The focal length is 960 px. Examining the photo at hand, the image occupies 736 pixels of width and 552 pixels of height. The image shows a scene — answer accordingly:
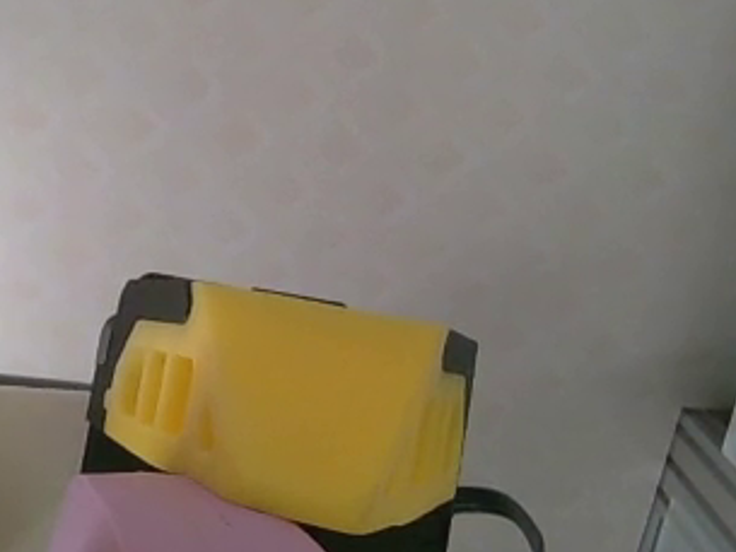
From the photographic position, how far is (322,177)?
0.689m

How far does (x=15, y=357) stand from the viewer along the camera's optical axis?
0.700m

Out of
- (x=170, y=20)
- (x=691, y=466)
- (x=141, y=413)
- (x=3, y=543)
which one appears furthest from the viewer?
(x=691, y=466)

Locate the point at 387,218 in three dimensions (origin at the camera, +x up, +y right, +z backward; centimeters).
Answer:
(4.2, 1.2, -70.8)

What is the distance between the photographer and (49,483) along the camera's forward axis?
17.5 cm

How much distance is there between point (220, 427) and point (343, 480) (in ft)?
0.051

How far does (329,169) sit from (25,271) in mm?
236

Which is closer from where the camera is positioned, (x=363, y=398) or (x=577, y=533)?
(x=363, y=398)

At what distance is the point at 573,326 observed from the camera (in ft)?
2.494

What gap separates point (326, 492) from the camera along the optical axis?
10.2 cm

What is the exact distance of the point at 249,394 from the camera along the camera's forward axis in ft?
0.361

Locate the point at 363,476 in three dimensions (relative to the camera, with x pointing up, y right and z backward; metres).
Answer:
(-0.022, -0.001, -0.103)

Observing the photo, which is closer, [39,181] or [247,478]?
[247,478]

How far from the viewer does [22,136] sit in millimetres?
644

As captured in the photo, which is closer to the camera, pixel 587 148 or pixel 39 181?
pixel 39 181

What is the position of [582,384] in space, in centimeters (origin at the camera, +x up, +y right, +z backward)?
(-8.5, 16.4, -77.9)

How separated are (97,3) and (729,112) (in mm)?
452

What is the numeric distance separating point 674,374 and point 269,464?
728 millimetres

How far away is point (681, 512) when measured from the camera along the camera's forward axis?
0.778 meters

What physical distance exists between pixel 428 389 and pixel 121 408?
0.177ft

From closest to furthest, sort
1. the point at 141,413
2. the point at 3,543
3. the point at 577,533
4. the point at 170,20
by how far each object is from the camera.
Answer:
the point at 141,413, the point at 3,543, the point at 170,20, the point at 577,533

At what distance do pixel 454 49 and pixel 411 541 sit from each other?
0.545 metres

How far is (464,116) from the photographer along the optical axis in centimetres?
69.1
